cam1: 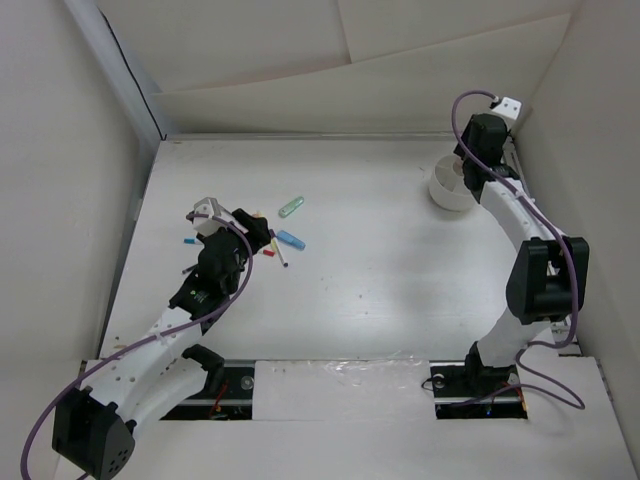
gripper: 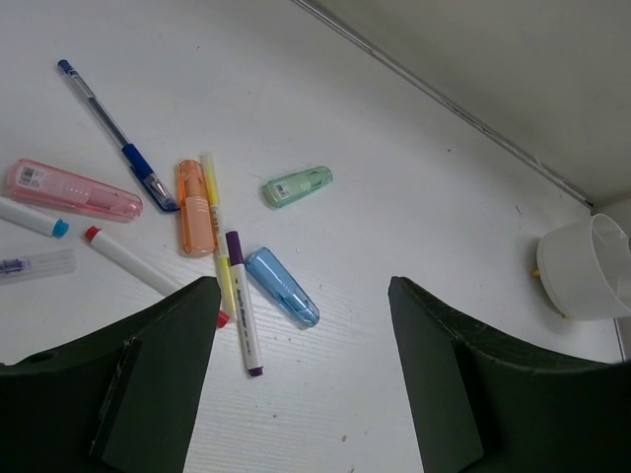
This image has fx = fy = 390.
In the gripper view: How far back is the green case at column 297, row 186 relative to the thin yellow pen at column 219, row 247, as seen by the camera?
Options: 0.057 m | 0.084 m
0.057 m
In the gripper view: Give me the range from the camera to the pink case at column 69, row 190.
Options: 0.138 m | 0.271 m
0.271 m
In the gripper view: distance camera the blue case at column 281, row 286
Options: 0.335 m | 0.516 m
0.335 m
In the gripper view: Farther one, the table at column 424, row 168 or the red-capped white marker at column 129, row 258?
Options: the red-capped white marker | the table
the table
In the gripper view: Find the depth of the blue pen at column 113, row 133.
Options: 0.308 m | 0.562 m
0.308 m
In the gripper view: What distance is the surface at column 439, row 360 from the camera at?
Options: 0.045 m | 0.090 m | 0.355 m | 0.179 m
0.090 m
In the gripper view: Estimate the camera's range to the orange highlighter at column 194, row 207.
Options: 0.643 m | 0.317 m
0.317 m
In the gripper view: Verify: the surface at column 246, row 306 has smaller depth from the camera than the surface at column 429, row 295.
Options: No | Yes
No
